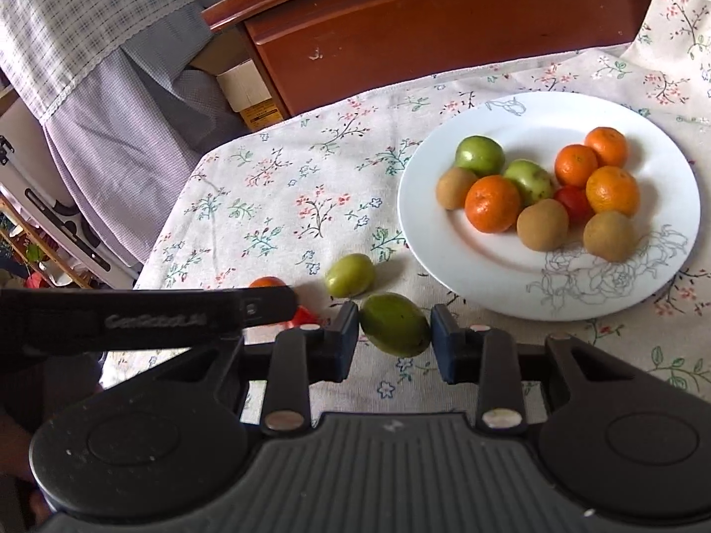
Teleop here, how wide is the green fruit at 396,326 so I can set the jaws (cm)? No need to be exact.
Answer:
~3 centimeters
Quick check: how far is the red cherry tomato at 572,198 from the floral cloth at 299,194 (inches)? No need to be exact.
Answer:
~9 inches
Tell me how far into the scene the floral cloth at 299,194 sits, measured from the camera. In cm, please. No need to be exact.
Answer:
~32 centimeters
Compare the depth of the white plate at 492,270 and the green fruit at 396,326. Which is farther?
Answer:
the white plate
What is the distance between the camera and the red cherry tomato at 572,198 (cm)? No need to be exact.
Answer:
~20 centimeters
